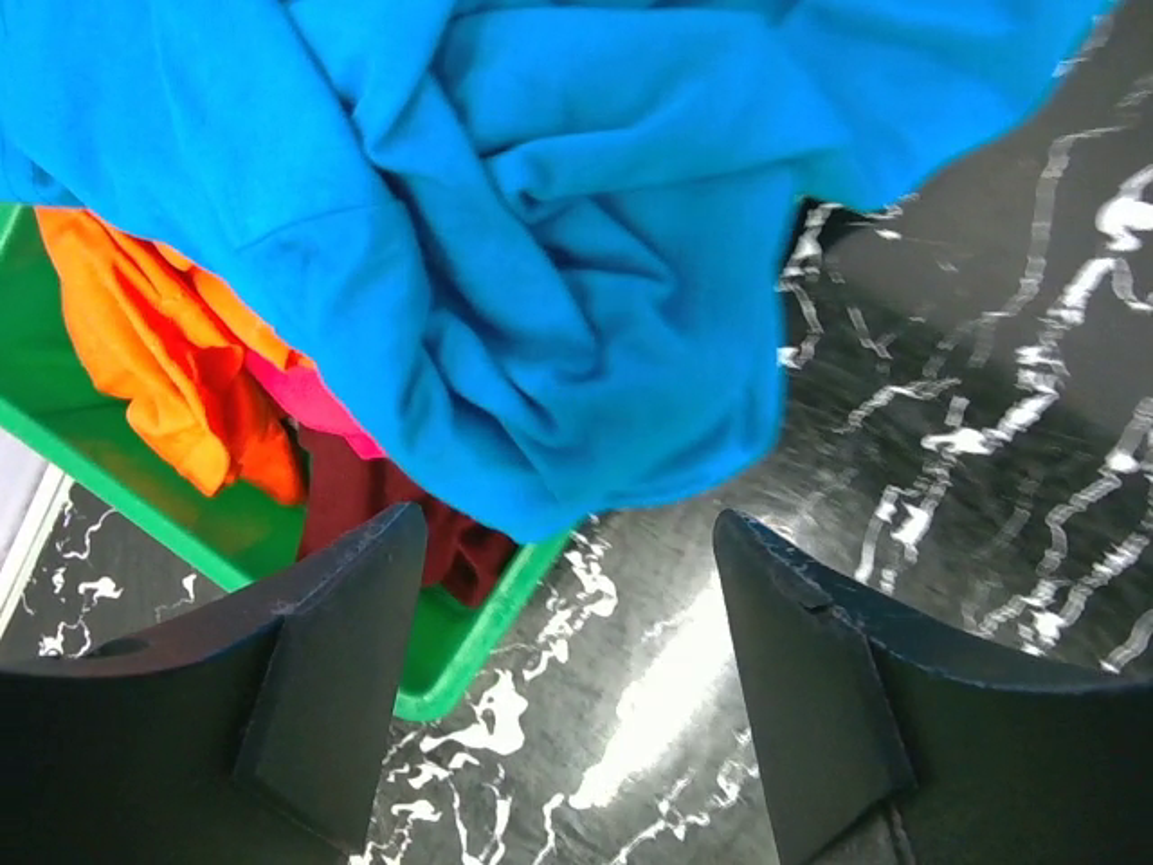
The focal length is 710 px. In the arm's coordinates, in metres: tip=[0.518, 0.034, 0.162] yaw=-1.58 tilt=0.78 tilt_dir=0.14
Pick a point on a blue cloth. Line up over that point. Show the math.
Blue cloth: pixel (510, 211)
Going straight down, the gripper lands at: (589, 501)
Error right in the picture ≈ -0.014 m
Error up in the picture ≈ 0.067 m
Picture right, in the arm's axes = (cos(yaw), sin(yaw)) = (cos(-1.58), sin(-1.58)) = (-0.009, -1.000)
Picture up, in the arm's axes = (-sin(yaw), cos(yaw)) = (1.000, -0.009)
Move = error right × picture right + error up × picture up = -0.014 × (-0.009, -1.000) + 0.067 × (1.000, -0.009) = (0.067, 0.013) m
Goal = tip + move = (0.518, 0.034) + (0.067, 0.013) = (0.585, 0.047) m
Length of the move = √(0.067² + 0.013²) = 0.068 m
Lined up before the move (within 0.02 m)? 0.068 ≥ 0.02, so no
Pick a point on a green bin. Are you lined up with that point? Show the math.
Green bin: pixel (238, 536)
Going straight down, the gripper lands at: (589, 501)
Error right in the picture ≈ -0.148 m
Error up in the picture ≈ -0.033 m
Picture right, in the arm's axes = (cos(yaw), sin(yaw)) = (cos(-1.58), sin(-1.58)) = (-0.009, -1.000)
Picture up, in the arm's axes = (-sin(yaw), cos(yaw)) = (1.000, -0.009)
Move = error right × picture right + error up × picture up = -0.148 × (-0.009, -1.000) + (-0.033) × (1.000, -0.009) = (-0.032, 0.148) m
Goal = tip + move = (0.518, 0.034) + (-0.032, 0.148) = (0.486, 0.182) m
Length of the move = √((-0.032)² + 0.148²) = 0.151 m
Lined up (within 0.02 m)? 0.151 ≥ 0.02, so no
